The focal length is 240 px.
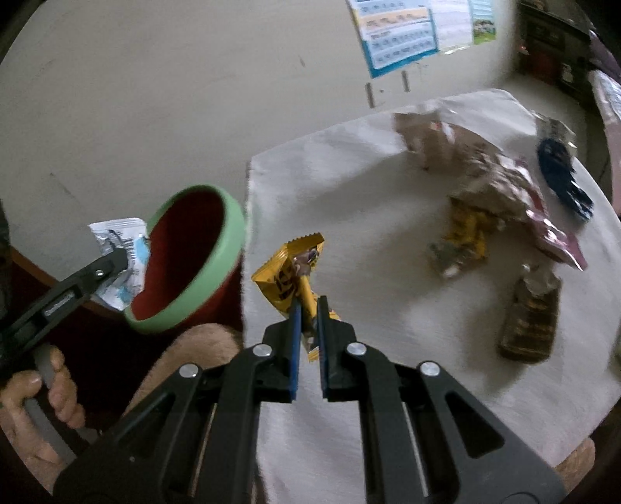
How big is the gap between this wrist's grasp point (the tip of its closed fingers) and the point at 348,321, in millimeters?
87

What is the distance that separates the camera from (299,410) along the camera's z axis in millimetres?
171

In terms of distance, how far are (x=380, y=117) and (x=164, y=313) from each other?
0.41 m

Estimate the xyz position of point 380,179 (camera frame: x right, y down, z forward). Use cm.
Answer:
(8.6, -7.9, 27.3)

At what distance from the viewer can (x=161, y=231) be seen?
1.249 feet

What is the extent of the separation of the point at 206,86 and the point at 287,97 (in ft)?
0.64

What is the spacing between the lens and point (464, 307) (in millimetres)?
171

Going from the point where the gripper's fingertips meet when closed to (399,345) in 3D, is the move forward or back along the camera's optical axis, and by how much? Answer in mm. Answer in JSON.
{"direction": "forward", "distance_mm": 47}

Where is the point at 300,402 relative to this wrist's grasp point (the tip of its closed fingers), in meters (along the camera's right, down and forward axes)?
(-0.009, 0.100, 0.045)

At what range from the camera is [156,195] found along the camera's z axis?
0.45 metres

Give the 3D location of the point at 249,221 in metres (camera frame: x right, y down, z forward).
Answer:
(-0.078, -0.029, 0.304)

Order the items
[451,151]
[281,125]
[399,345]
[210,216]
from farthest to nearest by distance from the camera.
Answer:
[281,125]
[210,216]
[451,151]
[399,345]

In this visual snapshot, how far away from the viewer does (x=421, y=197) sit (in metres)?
0.24

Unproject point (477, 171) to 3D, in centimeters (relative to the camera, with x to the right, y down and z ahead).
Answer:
(14.8, -6.4, 16.5)

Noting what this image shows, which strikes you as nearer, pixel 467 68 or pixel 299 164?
pixel 299 164

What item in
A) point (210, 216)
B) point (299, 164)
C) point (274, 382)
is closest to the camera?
point (274, 382)

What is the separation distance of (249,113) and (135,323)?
46.2 cm

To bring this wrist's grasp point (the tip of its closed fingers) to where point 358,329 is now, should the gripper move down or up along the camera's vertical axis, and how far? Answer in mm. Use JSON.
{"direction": "down", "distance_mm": 37}

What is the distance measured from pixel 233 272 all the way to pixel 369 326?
161mm

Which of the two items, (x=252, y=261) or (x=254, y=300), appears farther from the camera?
(x=252, y=261)

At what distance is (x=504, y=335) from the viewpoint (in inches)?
5.56

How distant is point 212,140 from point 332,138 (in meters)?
0.28

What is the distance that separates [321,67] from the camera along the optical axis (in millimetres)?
468

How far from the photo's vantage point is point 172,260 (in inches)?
16.31

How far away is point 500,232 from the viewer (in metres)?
0.19

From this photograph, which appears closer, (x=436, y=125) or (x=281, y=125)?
(x=436, y=125)

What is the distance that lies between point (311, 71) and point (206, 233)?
0.44 metres
